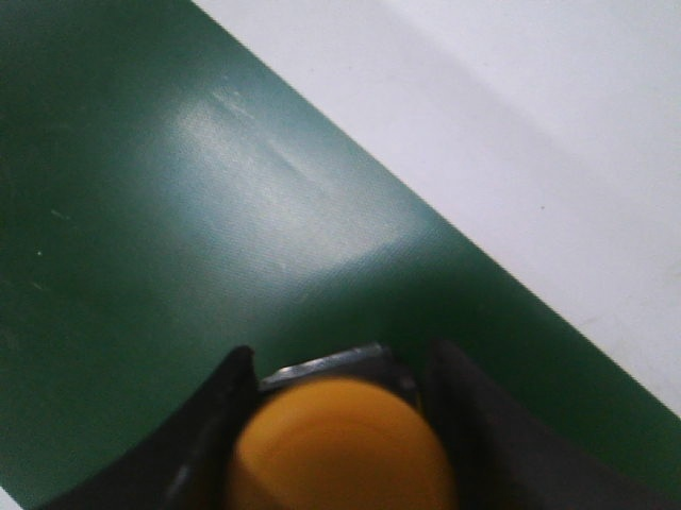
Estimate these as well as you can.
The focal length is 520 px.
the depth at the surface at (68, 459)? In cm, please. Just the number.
15.7
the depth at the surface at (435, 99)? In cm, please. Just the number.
23.8
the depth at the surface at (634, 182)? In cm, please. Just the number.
23.1
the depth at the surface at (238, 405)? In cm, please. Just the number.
9.1
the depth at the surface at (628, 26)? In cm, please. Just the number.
23.9
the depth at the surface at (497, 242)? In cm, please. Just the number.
22.9
